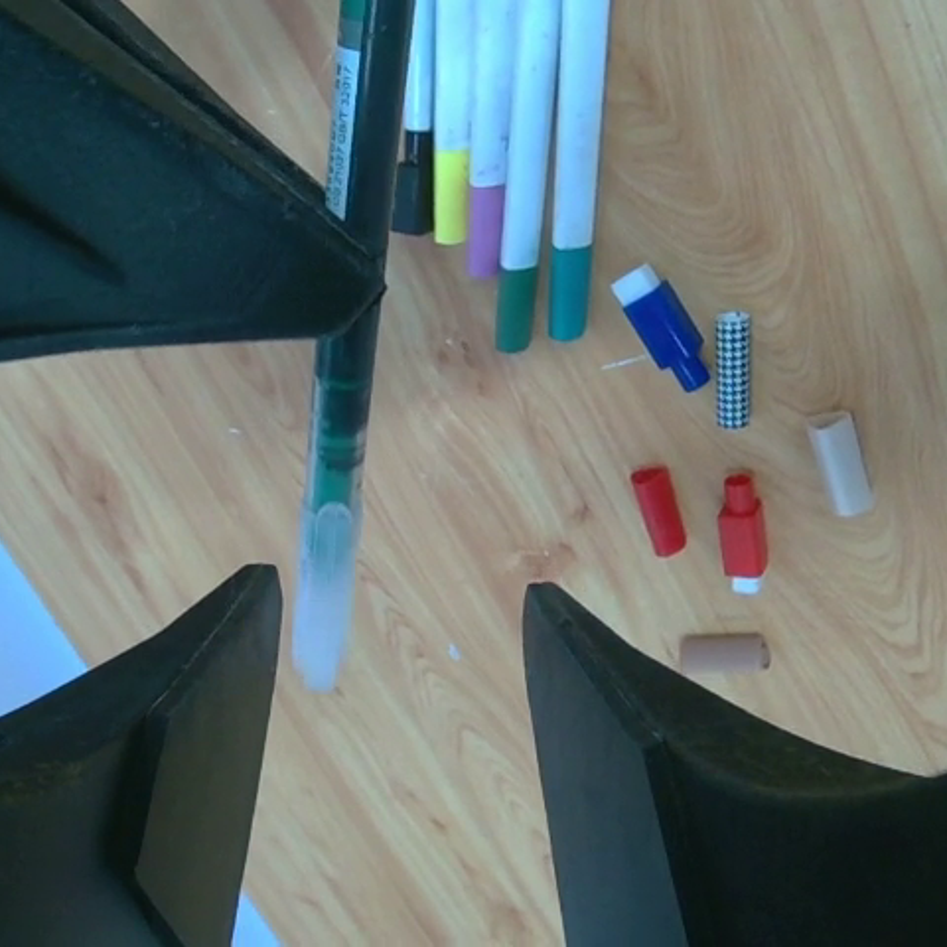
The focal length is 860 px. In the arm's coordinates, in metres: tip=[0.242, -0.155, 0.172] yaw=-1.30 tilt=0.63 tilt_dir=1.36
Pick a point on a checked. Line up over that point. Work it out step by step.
Checked: pixel (734, 365)
Where the gripper would land: (685, 308)
Error right in the picture ≈ 0.018 m
Error up in the picture ≈ -0.013 m
Picture right, in the arm's axes = (cos(yaw), sin(yaw)) = (cos(-1.30), sin(-1.30)) = (0.267, -0.964)
Picture up, in the arm's axes = (-sin(yaw), cos(yaw)) = (0.964, 0.267)
Move = error right × picture right + error up × picture up = 0.018 × (0.267, -0.964) + (-0.013) × (0.964, 0.267) = (-0.008, -0.021) m
Goal = tip + move = (0.242, -0.155) + (-0.008, -0.021) = (0.234, -0.176) m
Distance to move = √((-0.008)² + (-0.021)²) = 0.022 m
Already lined up (within 0.02 m)? 0.022 ≥ 0.02, so no
